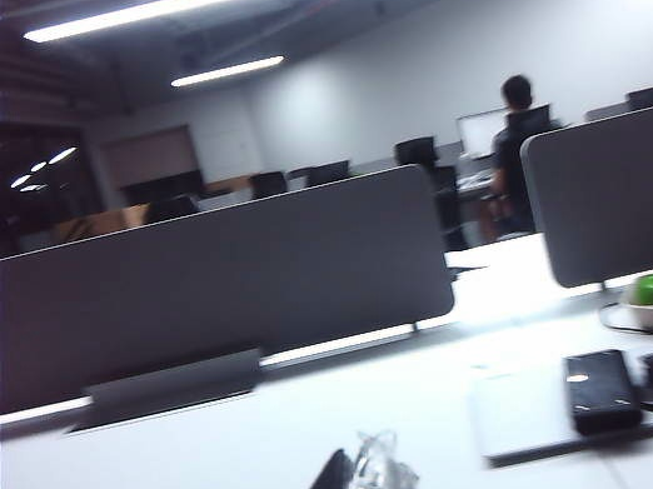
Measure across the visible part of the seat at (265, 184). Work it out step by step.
Actual size ≈ 21.4 cm
Endpoints: (253, 187), (286, 180)
Apparent size = √((286 - 253)² + (187 - 180)²) = 34 px
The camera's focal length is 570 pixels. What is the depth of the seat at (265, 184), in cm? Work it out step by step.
Distance from the camera = focal length · actual size / apparent size = 570 · 21.4 / 34 = 358.8 cm
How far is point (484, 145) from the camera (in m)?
4.14
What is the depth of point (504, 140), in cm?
347.8
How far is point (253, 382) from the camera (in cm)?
112.1
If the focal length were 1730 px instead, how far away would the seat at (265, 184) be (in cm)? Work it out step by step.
Distance from the camera = focal length · actual size / apparent size = 1730 · 21.4 / 34 = 1088.9 cm
